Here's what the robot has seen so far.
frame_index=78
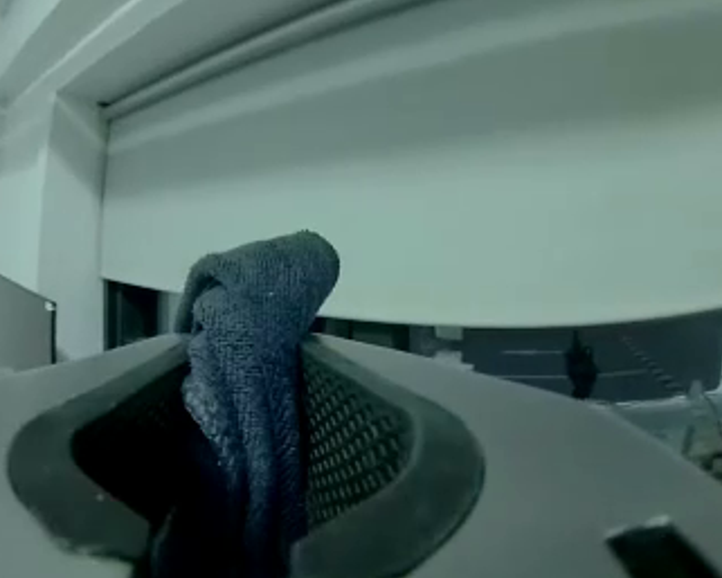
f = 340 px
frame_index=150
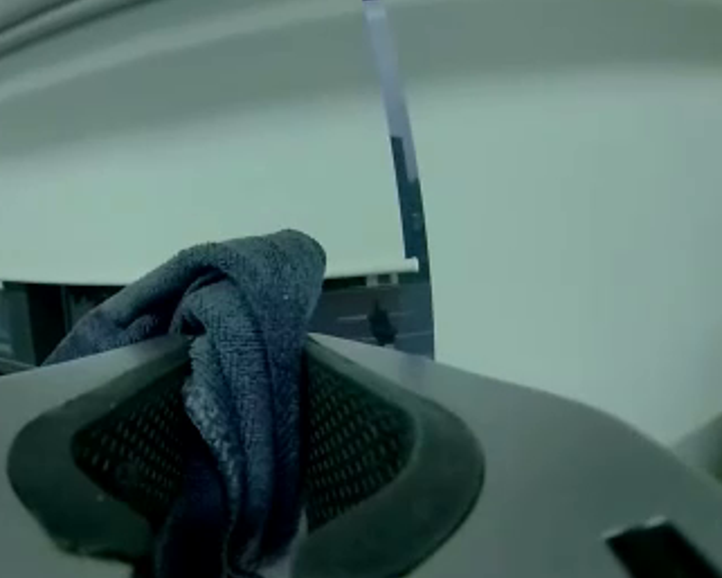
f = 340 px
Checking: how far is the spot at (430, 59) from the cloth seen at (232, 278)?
550 mm
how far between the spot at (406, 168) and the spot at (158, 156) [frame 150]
420 mm
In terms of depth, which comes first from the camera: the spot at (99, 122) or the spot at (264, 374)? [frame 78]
the spot at (264, 374)
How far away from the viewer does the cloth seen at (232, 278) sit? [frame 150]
96 mm
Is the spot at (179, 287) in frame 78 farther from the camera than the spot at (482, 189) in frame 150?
yes
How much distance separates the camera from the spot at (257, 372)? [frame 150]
94 mm
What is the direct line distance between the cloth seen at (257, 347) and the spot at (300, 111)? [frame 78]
643 mm
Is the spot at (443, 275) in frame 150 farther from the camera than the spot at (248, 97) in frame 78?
no
